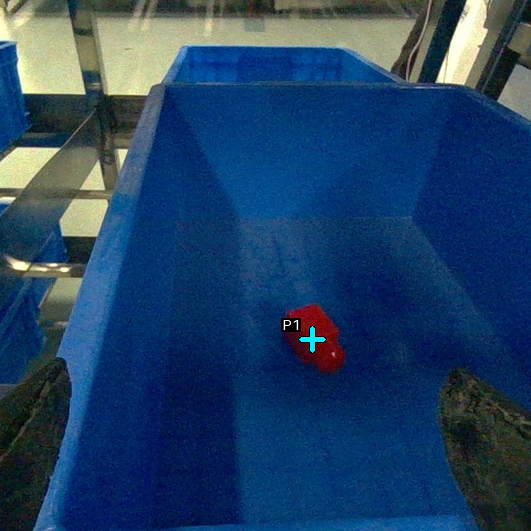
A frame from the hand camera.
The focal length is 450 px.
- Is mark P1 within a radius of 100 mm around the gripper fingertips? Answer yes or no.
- No.
